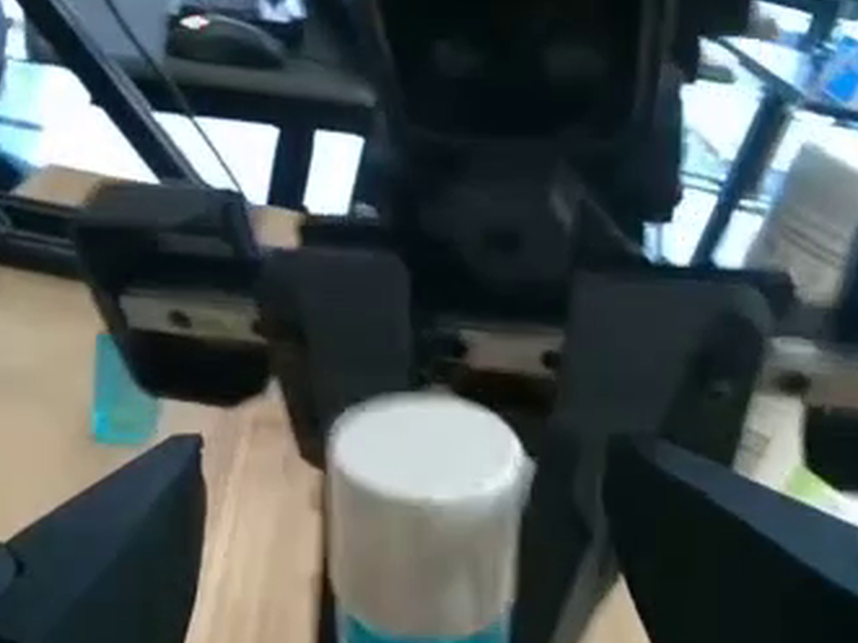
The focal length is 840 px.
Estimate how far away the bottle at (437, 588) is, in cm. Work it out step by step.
True size ≈ 2.1 cm
Endpoints: (333, 588), (514, 588)
Apparent size = 514 − 333 = 181 px
Distance from the camera = focal length × true size / apparent size = 840 × 2.1 / 181 = 9.7 cm
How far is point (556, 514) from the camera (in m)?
0.123
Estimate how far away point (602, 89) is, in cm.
14.4
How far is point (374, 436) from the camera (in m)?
0.099
